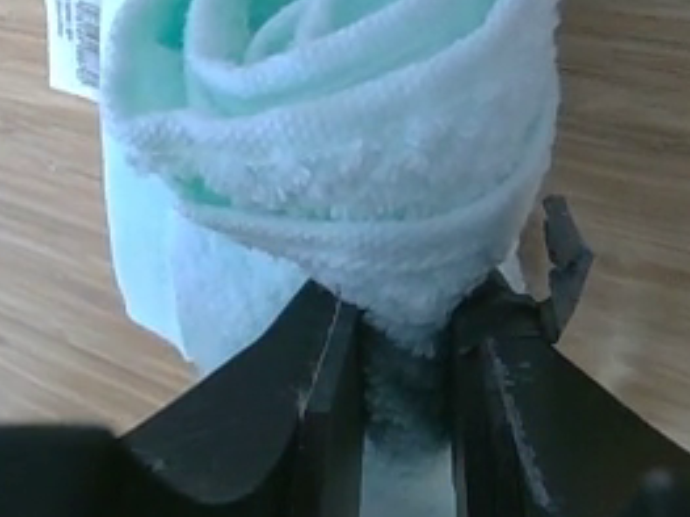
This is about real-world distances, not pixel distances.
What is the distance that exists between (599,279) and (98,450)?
5.39 inches

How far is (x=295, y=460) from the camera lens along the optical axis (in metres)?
0.080

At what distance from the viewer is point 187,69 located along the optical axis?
131mm

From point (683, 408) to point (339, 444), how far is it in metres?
0.097

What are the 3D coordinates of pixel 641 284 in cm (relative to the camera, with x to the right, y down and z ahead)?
(4.7, 0.4, 16.0)

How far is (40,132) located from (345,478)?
0.601 feet

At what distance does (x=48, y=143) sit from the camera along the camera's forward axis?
0.256m

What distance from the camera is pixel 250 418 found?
0.089 meters

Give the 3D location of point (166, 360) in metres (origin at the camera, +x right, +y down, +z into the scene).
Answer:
(-0.047, 0.027, 0.282)

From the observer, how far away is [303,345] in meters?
0.108

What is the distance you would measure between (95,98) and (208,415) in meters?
0.154

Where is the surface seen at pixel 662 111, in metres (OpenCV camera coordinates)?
(0.044, -0.021, 0.140)

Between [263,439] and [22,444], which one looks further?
[263,439]

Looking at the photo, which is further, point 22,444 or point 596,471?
point 596,471

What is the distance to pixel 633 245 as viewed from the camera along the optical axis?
0.157 m

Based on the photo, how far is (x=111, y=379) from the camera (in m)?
0.311

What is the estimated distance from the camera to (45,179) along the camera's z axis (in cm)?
26.8

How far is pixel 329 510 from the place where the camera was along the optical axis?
0.273ft

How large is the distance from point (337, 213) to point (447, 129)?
1.7cm
